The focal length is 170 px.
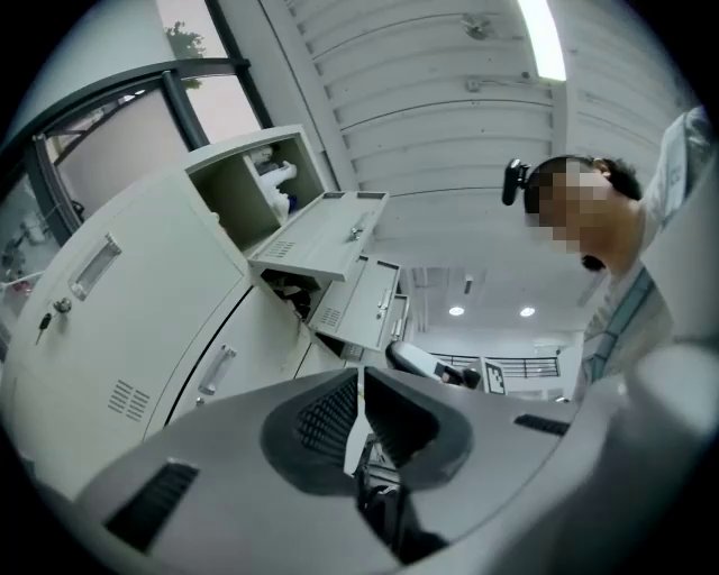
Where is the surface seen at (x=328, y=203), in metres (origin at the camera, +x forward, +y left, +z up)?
(0.547, 0.116, 0.292)

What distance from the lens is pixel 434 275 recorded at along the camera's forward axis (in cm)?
486.1

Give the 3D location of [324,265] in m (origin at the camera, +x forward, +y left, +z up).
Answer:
(0.325, 0.074, 0.043)

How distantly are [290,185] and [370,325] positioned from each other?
644mm

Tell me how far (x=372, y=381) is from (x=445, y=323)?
715.2 cm

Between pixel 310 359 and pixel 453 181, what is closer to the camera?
pixel 310 359

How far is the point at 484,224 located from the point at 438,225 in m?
0.479

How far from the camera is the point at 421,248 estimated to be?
1.711 metres

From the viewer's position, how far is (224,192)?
0.426m

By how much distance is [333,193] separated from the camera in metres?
0.589

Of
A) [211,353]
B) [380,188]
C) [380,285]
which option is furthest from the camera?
[380,188]

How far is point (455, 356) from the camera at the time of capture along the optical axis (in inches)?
217.86

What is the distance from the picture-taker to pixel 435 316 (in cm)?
619.0

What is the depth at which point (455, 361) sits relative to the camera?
5.485 metres

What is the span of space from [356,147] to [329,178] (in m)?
0.385

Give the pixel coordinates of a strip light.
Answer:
[543, 39]

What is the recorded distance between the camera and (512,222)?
1297 mm

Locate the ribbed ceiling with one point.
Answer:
(426, 100)

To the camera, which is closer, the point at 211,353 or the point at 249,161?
the point at 211,353
